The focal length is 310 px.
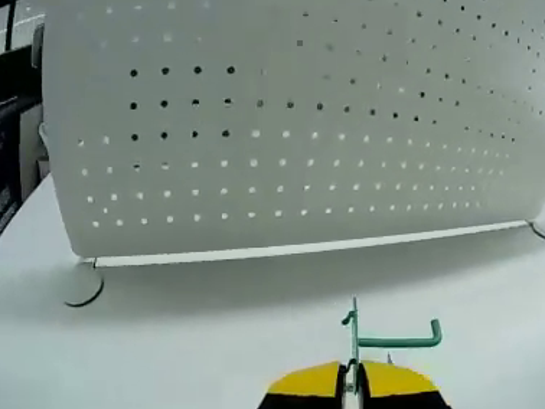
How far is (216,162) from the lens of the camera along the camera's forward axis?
0.256 meters

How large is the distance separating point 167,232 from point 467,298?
310mm

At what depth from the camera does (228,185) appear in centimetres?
26.9

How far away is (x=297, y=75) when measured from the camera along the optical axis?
0.231 m

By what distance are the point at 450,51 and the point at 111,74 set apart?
0.304 m

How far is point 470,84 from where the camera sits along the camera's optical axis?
0.257 meters

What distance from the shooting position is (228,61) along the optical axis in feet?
0.709

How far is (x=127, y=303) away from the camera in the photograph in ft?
0.797

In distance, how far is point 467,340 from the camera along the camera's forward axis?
0.694 ft

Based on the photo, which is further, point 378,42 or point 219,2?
point 378,42

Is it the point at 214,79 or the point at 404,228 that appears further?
the point at 404,228

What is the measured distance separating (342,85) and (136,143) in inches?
7.03

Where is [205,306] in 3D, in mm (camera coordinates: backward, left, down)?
(-250, 61, 85)

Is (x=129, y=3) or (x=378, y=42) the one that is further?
(x=378, y=42)

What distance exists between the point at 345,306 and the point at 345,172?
0.126 meters

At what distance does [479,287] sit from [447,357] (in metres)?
0.121

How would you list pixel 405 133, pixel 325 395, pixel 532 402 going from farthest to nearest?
pixel 405 133 → pixel 532 402 → pixel 325 395

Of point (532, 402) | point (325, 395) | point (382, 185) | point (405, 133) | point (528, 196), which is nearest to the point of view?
point (325, 395)

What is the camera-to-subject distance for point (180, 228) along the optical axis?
28.0 cm

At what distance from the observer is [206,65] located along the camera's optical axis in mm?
214

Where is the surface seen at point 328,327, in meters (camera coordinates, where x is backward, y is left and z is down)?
(-0.235, -0.043, 0.102)

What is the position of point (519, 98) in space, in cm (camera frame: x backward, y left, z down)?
(-27.5, -30.2, -14.4)

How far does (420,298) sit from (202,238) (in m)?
0.221
